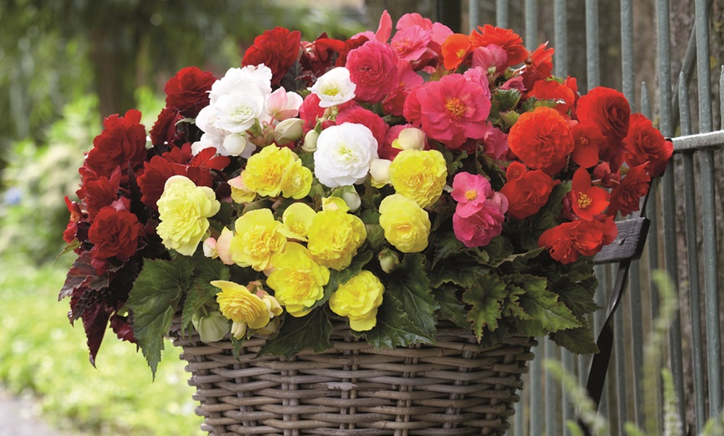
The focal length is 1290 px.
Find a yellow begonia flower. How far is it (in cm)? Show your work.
Location: (185, 214)
Edges: (179, 252), (190, 180)
Size in the image = √((190 - 179)² + (252 - 180)²) = 73 px
Real size ≈ 7.3 cm
Depth = focal length · real size / size in the image = 1290 · 7.3 / 73 = 129.0 cm
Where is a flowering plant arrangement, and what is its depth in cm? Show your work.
Location: (359, 195)
Edges: (64, 233), (667, 158)
Size in the image = √((667 - 64)² + (233 - 158)²) = 608 px
Real size ≈ 61.2 cm
Depth = focal length · real size / size in the image = 1290 · 61.2 / 608 = 129.8 cm
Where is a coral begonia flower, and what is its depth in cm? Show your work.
Location: (587, 196)
Edges: (577, 169), (594, 217)
Size in the image = √((594 - 577)² + (217 - 169)²) = 51 px
Real size ≈ 5.1 cm
Depth = focal length · real size / size in the image = 1290 · 5.1 / 51 = 129.0 cm
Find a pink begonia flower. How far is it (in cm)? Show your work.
Location: (453, 110)
Edges: (418, 89), (487, 130)
Size in the image = √((487 - 418)² + (130 - 89)²) = 80 px
Real size ≈ 8.0 cm
Depth = focal length · real size / size in the image = 1290 · 8.0 / 80 = 129.0 cm
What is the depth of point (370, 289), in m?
1.26
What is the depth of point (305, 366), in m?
1.31
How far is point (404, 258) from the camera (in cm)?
128.4
